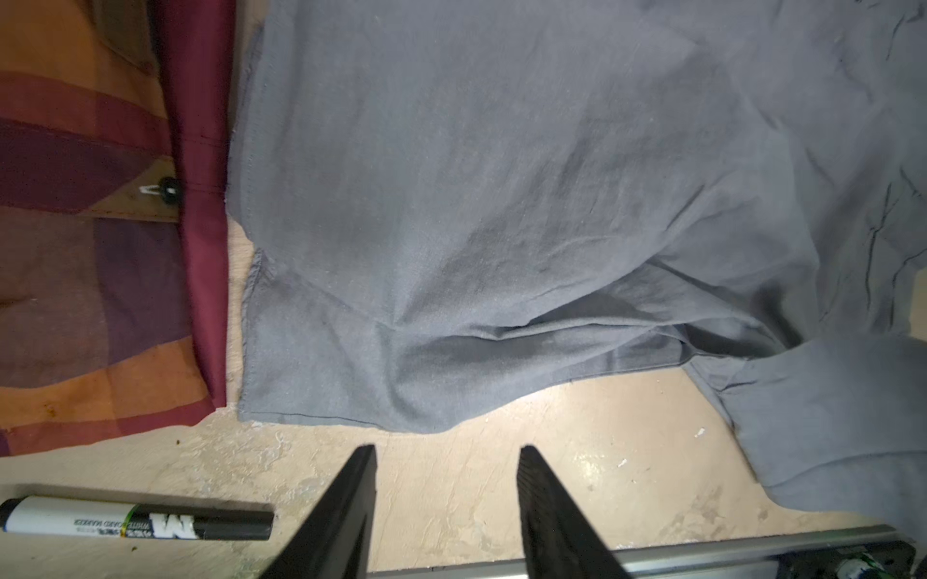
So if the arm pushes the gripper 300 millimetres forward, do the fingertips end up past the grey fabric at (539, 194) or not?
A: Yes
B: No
A
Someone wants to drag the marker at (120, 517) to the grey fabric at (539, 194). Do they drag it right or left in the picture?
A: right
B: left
A
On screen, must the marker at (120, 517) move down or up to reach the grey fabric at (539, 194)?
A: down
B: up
B
